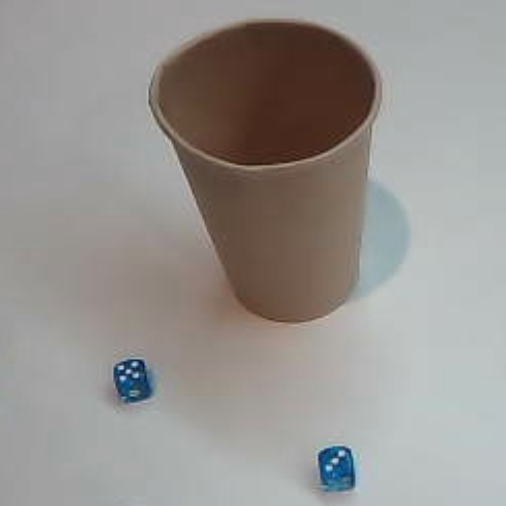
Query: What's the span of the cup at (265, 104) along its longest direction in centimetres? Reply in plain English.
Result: Roughly 10.5 centimetres at its longest.
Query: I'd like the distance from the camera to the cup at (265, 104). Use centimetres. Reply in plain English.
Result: Maybe 35.1 centimetres.
